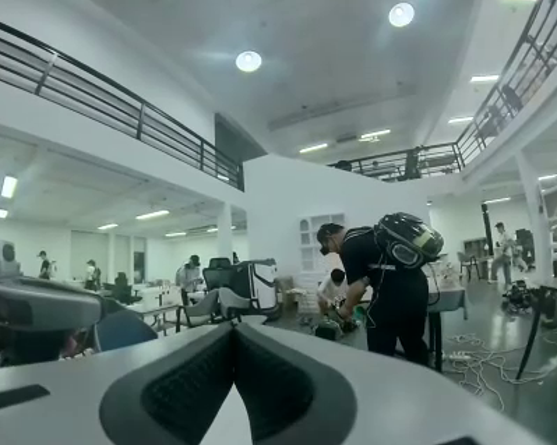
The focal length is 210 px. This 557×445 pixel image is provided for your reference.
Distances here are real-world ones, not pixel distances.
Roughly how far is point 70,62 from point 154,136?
2.180 meters

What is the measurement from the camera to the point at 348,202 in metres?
5.476

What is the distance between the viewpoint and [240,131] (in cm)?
779.9

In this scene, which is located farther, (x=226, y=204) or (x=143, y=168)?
(x=226, y=204)

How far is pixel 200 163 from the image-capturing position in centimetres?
497.8

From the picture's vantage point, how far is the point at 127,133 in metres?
3.105

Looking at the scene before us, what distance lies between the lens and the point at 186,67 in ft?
15.801

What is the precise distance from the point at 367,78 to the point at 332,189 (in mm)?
4868

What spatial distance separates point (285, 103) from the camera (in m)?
7.474

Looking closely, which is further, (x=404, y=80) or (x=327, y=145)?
(x=327, y=145)

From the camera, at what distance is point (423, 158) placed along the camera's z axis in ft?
23.136

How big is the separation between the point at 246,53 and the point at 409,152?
6359 mm

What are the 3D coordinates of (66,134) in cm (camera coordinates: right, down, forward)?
(-303.6, -131.3, 196.2)

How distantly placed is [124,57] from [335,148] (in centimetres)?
996.8

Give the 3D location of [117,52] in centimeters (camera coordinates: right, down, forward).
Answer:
(-322.0, -370.3, 285.9)

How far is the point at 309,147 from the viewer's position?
10.485 meters

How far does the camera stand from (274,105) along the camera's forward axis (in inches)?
291.74

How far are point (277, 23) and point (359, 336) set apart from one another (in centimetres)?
721.6

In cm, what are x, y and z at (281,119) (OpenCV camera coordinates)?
(23.0, -426.3, 827.6)

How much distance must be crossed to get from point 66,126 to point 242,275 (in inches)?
169.19

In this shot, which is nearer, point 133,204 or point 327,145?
point 133,204

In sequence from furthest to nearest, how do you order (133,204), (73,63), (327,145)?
(327,145) > (133,204) > (73,63)

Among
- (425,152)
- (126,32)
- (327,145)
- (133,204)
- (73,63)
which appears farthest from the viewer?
(327,145)
